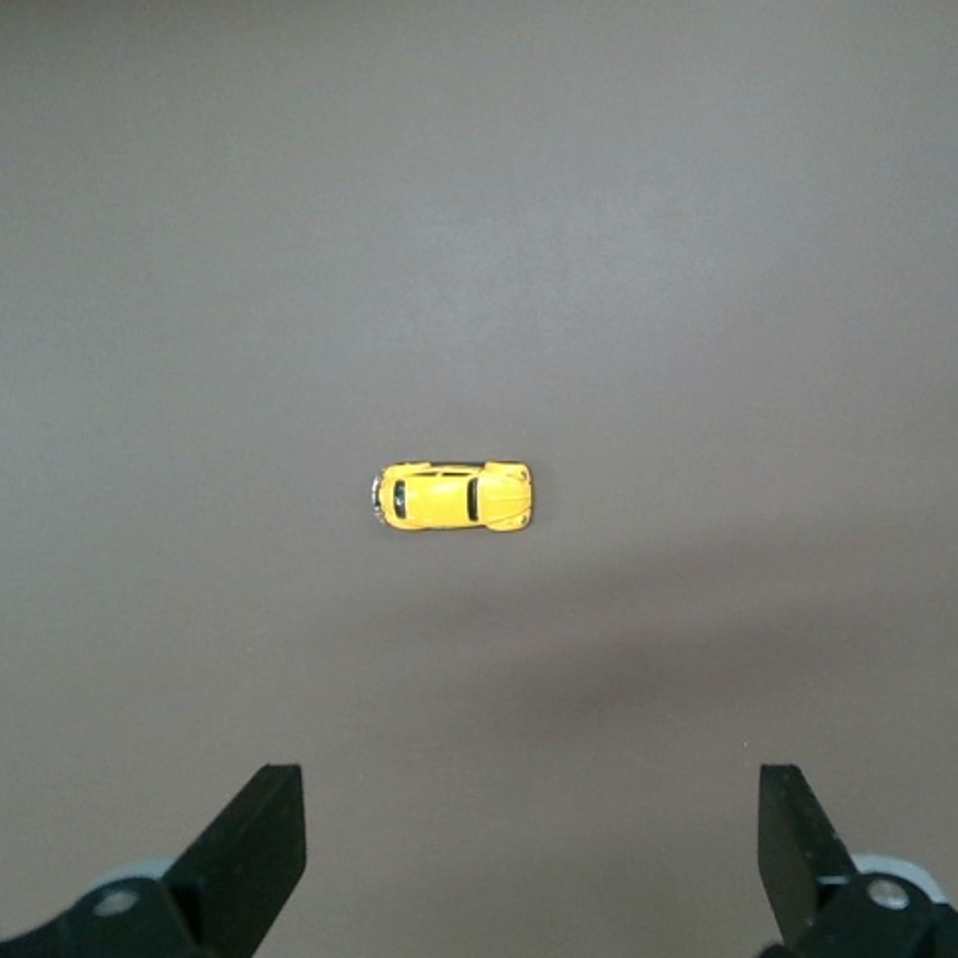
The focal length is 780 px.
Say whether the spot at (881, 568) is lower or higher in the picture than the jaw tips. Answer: higher
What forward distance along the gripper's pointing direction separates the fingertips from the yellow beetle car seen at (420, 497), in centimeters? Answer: 35.7 centimeters
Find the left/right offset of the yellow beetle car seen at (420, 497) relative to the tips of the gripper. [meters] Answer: left by 0.099 meters
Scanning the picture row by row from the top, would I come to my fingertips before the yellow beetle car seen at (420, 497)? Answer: no
